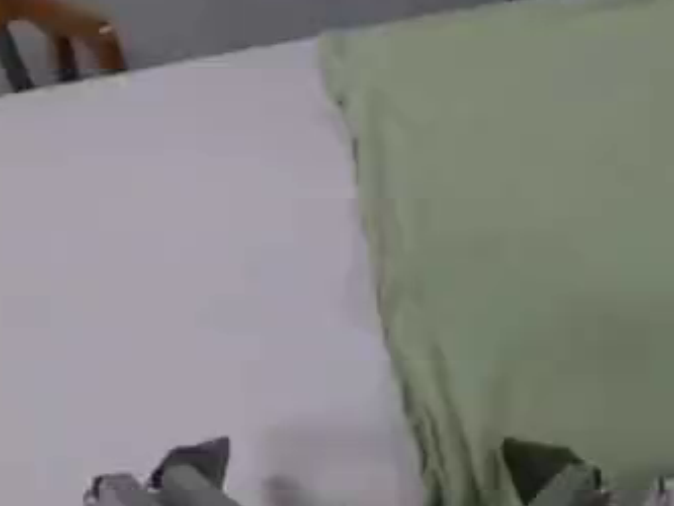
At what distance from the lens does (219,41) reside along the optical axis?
5.319 feet

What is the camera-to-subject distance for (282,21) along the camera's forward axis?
161.3 centimetres

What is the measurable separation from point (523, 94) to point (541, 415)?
27.4 cm

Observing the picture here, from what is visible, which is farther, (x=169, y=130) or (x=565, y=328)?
(x=169, y=130)

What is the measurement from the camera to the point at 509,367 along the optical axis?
0.867ft

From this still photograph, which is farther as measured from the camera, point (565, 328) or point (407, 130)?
point (407, 130)

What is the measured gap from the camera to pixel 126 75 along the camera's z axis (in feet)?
1.95

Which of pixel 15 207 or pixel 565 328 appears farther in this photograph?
pixel 15 207

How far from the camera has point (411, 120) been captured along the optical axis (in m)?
0.45

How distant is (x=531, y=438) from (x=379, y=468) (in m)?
0.06

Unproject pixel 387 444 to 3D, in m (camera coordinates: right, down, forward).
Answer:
(0.019, 0.072, 0.247)

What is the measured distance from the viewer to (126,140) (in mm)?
493

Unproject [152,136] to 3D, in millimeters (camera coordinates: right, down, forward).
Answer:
(-135, -85, 493)

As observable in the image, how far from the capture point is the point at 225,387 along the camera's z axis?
28.3 cm

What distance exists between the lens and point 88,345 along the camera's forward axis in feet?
1.05

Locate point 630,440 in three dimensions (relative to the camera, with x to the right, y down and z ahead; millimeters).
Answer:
(103, 66, 231)

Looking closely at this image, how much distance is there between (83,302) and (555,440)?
240 mm

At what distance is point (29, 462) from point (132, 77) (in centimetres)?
40.4

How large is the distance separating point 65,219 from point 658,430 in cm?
34.7

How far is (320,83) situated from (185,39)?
1.21 m

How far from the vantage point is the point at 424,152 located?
0.41m

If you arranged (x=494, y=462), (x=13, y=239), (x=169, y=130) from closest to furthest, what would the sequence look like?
(x=494, y=462)
(x=13, y=239)
(x=169, y=130)

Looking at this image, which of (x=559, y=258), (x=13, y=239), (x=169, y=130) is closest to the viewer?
(x=559, y=258)
